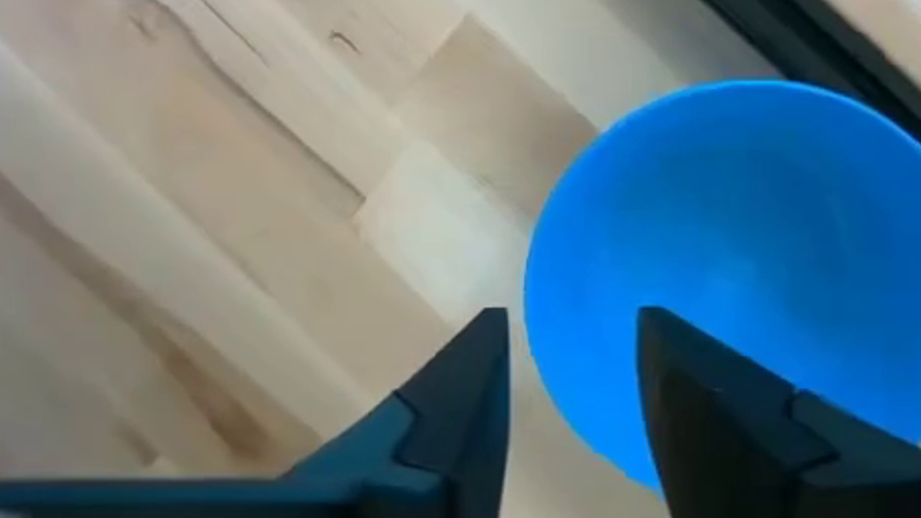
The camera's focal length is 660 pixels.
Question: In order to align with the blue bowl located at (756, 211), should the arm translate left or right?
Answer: Right

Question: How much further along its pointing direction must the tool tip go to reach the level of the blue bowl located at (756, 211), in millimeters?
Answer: 104mm

